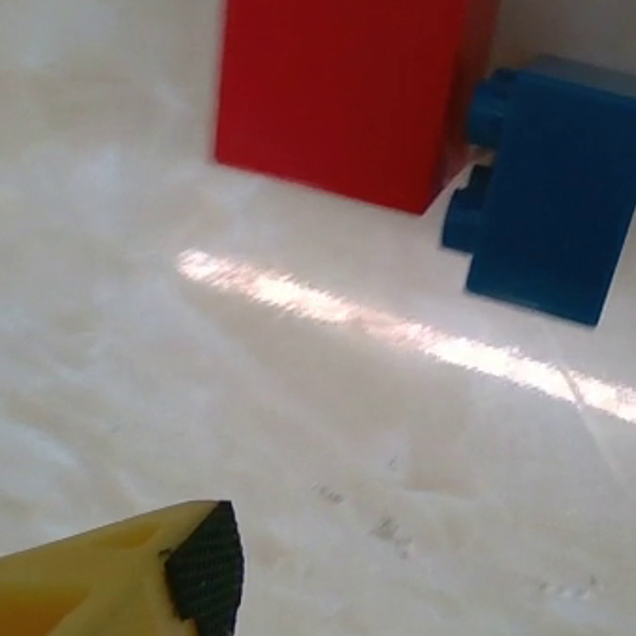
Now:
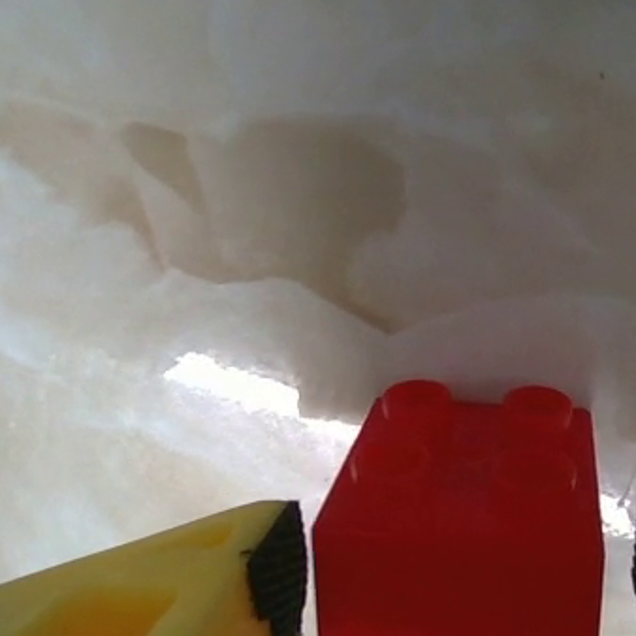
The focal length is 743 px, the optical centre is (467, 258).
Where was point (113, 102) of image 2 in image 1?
out of view
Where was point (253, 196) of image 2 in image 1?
out of view
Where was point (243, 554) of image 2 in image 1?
on the gripper
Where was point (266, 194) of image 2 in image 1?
out of view
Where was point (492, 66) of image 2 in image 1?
out of view
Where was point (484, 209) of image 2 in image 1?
out of view
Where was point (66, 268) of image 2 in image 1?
out of view
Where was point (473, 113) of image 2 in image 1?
out of view
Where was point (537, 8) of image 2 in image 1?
out of view
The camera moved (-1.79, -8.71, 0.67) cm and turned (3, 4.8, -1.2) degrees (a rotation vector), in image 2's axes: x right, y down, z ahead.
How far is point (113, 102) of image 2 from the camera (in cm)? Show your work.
In image 1: out of view, so can't triangulate
Depth ≈ 10.1 cm
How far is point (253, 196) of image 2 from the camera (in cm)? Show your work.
In image 1: out of view, so can't triangulate
Depth ≈ 10.2 cm
